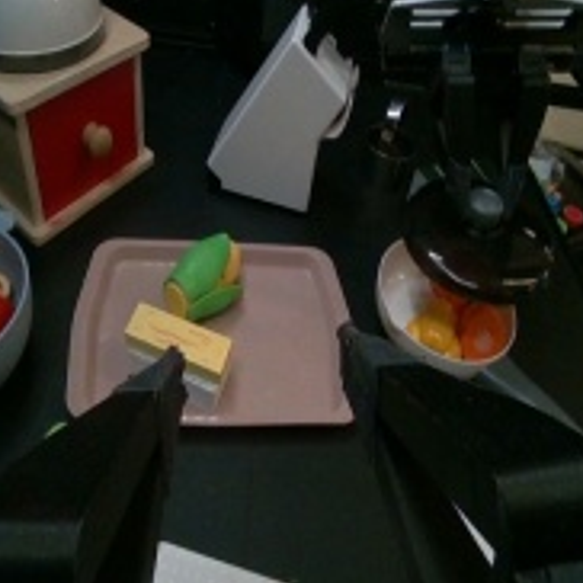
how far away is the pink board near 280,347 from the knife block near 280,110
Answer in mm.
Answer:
roughly 176 millimetres
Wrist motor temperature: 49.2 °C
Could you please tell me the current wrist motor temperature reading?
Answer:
The wrist motor temperature reads 49.2 °C.
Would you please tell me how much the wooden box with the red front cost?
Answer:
I can't tell its price from a photo.
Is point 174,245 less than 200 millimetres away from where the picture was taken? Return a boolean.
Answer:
false
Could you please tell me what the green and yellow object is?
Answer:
A toy ear of corn.
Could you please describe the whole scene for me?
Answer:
A pinkish tray holding a toy ear of corn and a yellow and white block sits on a dark surface, with the black gripper fingers in the foreground. Around it are bowls with colourful items, a pale slanted holder, and a wooden box with a red front. Another dark gripper or robot arm reaches in above the bowl on the right.
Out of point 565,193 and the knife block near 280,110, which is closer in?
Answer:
the knife block near 280,110
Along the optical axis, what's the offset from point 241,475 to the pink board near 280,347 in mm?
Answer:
roughly 69 millimetres
